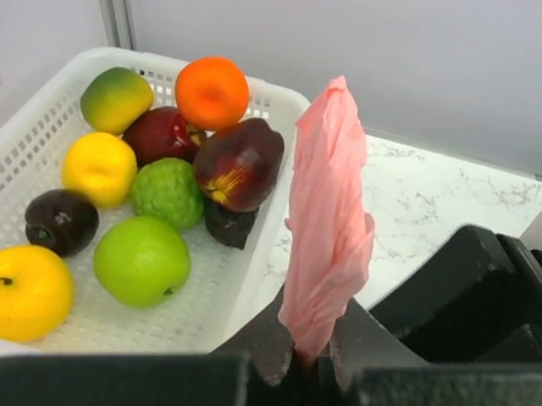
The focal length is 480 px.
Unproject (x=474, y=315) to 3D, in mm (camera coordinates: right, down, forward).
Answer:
(63, 35, 142)

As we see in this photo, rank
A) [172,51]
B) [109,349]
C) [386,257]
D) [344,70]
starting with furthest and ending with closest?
[172,51] → [344,70] → [386,257] → [109,349]

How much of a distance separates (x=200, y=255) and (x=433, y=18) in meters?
0.402

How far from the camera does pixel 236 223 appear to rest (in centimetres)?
46.9

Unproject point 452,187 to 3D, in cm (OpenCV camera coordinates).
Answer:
(23.5, -2.1, 60.0)

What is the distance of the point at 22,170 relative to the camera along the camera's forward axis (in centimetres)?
47.4

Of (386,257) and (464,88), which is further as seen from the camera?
(464,88)

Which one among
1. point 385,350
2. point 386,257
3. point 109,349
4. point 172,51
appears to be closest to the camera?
point 385,350

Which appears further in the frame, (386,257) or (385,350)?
(386,257)

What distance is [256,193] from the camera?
432mm

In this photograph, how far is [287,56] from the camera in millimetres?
677

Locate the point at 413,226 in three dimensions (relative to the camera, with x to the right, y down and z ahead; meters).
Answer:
(0.169, 0.028, 0.554)

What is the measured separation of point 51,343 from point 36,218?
11.1 centimetres

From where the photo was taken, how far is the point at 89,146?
49.3cm

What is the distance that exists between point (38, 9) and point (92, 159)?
208mm

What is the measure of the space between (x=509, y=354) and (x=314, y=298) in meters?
0.067

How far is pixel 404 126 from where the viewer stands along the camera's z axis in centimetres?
70.3

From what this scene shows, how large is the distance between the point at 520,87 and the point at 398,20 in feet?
0.615

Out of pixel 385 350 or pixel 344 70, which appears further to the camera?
pixel 344 70

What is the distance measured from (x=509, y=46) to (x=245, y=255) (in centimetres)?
41.7

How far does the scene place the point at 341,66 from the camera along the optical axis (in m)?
0.663

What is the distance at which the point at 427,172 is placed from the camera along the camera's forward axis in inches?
24.17

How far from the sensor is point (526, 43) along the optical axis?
22.25 inches
